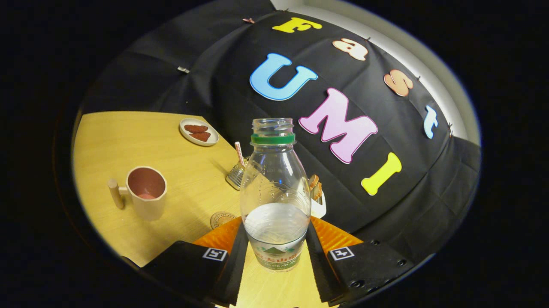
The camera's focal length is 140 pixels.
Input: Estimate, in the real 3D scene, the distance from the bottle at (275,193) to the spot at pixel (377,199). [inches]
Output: approx 34.5 inches
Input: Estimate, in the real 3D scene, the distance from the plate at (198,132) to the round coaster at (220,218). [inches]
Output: approx 19.4 inches
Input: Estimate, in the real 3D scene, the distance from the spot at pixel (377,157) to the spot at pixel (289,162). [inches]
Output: approx 29.6 inches
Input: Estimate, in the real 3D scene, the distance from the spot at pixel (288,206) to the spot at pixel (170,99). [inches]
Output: approx 45.3 inches
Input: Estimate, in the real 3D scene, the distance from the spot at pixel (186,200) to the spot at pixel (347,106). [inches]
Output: approx 31.2 inches
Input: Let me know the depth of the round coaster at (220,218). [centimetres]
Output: The camera is 30.3 centimetres from the round coaster at (220,218).
